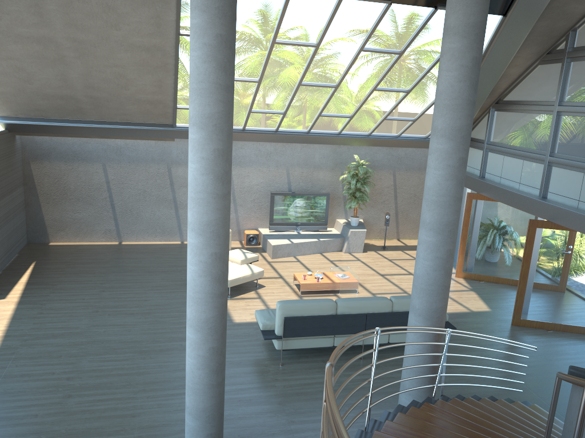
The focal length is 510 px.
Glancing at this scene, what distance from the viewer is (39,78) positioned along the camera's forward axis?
9.06m

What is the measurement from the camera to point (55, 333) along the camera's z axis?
7.84 metres

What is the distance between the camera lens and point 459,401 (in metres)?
5.30

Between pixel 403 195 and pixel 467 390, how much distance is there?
25.9ft

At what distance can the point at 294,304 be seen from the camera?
7203 millimetres

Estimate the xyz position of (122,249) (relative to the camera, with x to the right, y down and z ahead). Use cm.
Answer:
(-407, 73, 1213)

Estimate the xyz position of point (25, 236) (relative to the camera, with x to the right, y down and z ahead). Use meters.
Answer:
(-6.35, 0.43, 12.08)

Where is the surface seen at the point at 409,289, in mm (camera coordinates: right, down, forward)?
(2466, 1482, 10641)

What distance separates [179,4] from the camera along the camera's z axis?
7.25m

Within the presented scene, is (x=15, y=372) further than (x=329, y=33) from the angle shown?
No

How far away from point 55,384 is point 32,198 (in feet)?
22.3

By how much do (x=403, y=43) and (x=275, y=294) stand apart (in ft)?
16.9

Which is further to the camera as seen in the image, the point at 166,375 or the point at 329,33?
the point at 329,33

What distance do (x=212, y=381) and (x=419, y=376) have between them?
1974 mm

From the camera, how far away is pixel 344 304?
738 cm

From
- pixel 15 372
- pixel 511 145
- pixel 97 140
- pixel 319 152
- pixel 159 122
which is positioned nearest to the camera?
pixel 15 372

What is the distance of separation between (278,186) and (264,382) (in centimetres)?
717

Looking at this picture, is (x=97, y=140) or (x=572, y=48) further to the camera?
(x=97, y=140)

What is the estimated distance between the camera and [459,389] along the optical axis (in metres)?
6.96

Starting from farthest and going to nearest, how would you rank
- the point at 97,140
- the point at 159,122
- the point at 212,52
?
1. the point at 97,140
2. the point at 159,122
3. the point at 212,52

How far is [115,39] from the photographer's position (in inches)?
318

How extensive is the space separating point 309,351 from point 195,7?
5.35 m

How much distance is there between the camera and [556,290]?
8.89 metres
